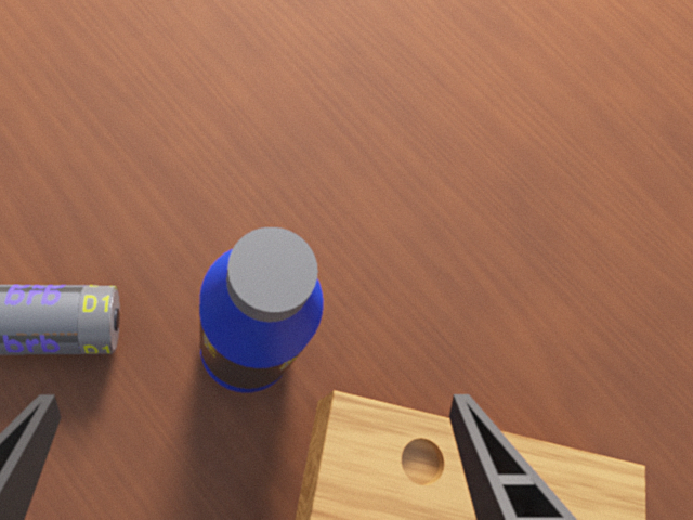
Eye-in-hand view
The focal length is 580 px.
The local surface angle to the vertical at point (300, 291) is 90°.
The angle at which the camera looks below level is 65°.
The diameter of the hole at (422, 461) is 0.8 inches.
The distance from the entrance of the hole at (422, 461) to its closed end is 0.3 inches.
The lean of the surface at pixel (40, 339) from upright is 41°.
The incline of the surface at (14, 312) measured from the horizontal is 3°.
